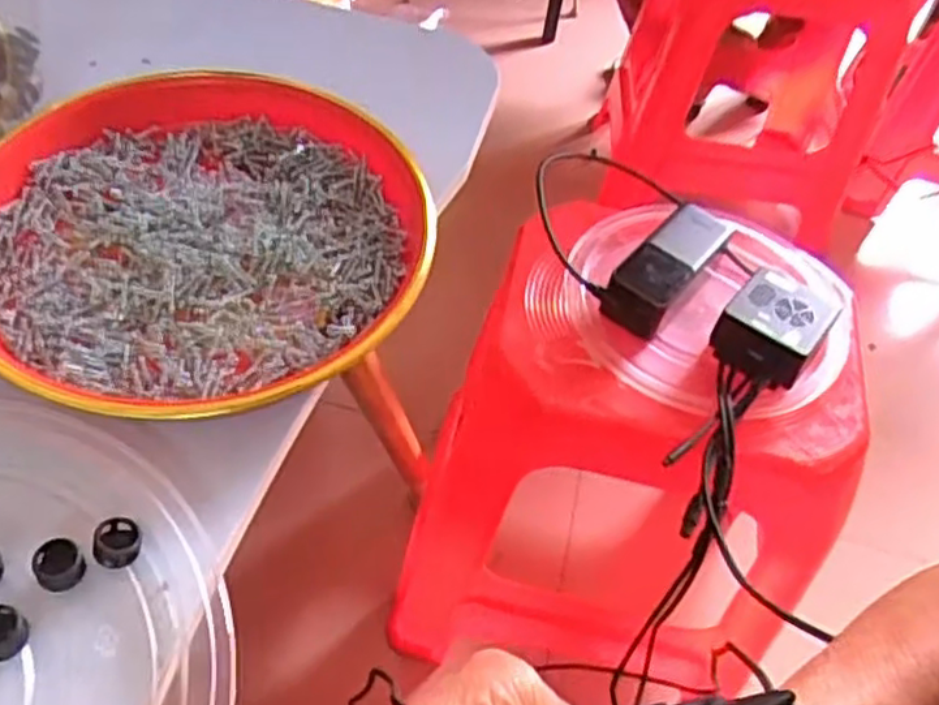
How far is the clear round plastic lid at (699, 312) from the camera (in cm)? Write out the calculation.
Edge pixels: (568, 258), (853, 314)
Real span ≈ 24.8 cm
Apparent span = sqrt((853 - 568)^2 + (314 - 258)^2) = 290 px
Focal length ≈ 850 px
Depth = focal length * real span / apparent span = 850 * 24.8 / 290 = 72.7 cm
